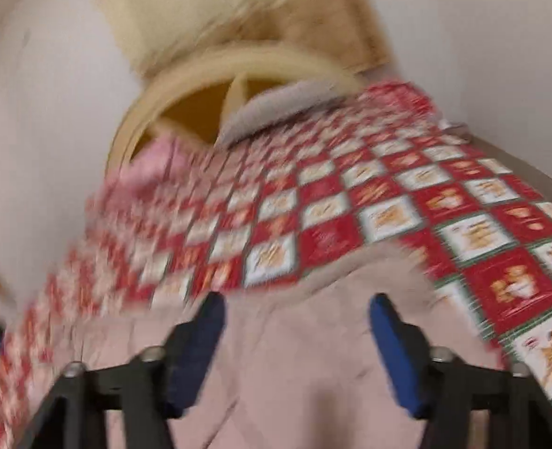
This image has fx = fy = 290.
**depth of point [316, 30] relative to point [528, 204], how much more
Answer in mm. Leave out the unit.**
1020

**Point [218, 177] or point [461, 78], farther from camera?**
point [461, 78]

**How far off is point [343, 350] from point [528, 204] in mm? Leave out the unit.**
366

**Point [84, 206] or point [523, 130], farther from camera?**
point [84, 206]

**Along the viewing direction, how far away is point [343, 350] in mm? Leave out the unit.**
226

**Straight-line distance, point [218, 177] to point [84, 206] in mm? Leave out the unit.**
1613

